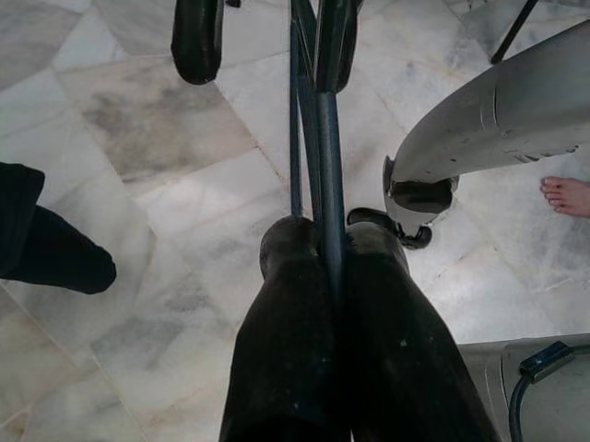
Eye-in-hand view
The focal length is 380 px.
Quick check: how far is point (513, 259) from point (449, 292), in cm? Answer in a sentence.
A string stretched from point (513, 259) to point (449, 292) would measure 17.3 centimetres.
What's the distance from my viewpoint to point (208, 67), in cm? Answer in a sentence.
Point (208, 67) sits 7.4 centimetres from the camera.
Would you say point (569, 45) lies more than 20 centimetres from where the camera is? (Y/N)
Y
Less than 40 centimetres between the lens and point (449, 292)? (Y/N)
N
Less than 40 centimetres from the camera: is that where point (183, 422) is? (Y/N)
N
